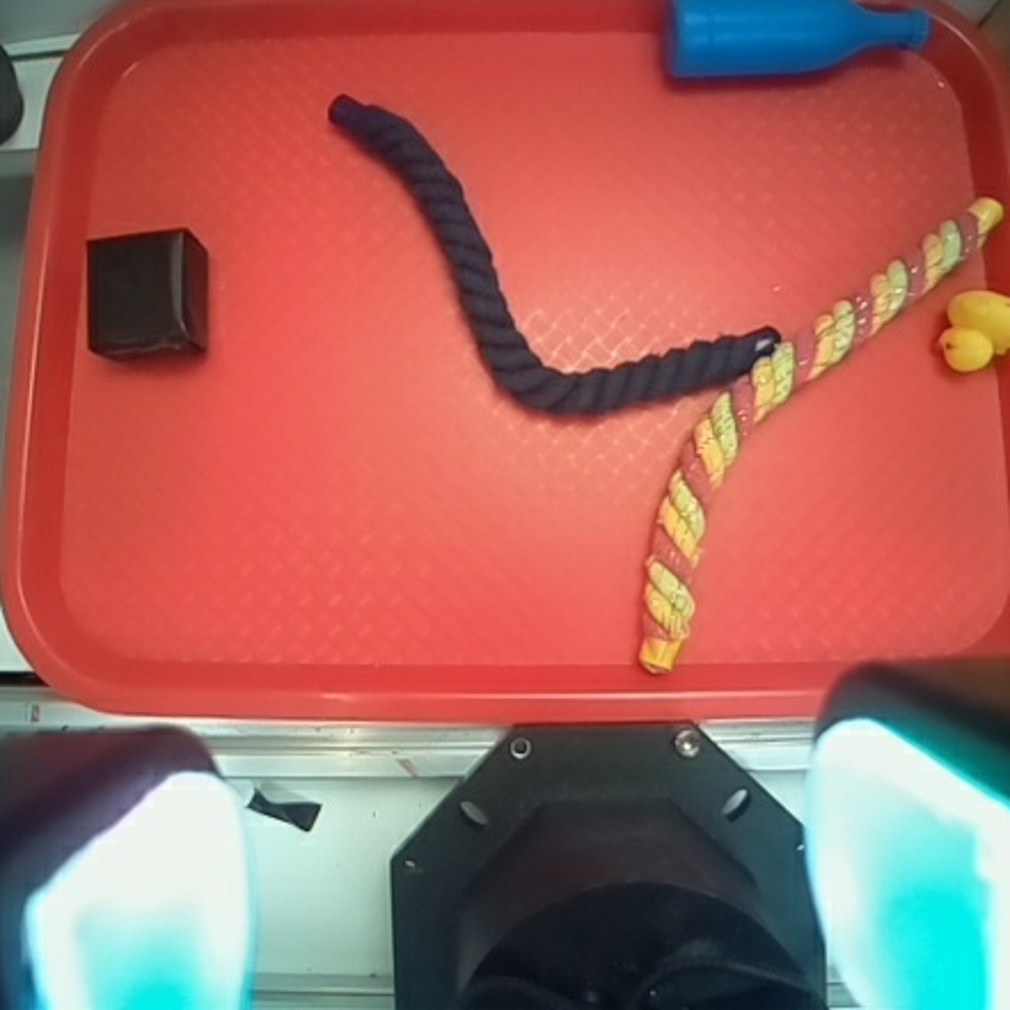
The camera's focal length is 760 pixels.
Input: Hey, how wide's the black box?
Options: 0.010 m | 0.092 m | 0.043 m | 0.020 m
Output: 0.043 m
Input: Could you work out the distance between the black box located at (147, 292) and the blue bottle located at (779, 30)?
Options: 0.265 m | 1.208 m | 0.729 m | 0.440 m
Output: 0.265 m
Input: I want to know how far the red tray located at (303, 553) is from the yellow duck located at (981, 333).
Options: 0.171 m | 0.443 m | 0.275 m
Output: 0.275 m
